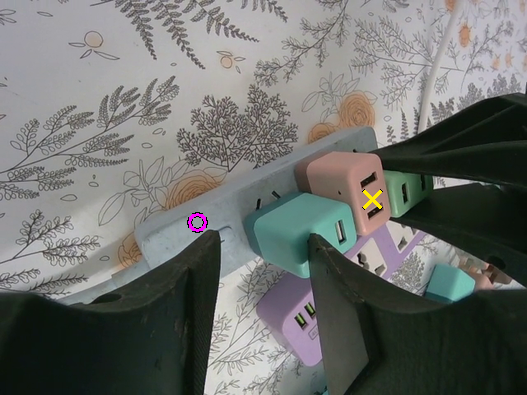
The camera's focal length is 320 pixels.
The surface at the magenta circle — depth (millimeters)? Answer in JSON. {"answer_mm": 170}
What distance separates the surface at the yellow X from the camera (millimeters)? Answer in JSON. {"answer_mm": 168}
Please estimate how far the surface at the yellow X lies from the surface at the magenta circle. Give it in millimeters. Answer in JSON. {"answer_mm": 92}
